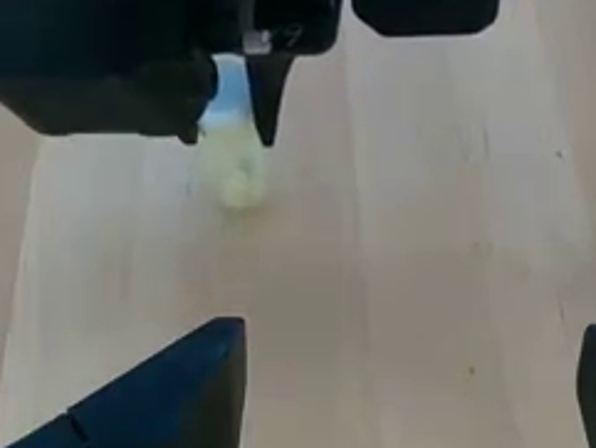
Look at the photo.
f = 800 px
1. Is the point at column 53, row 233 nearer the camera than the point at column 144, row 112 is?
No.
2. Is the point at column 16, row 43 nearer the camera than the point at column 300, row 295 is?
Yes.
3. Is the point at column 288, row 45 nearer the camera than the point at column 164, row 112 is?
No.
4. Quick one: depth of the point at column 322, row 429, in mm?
About 291 millimetres.
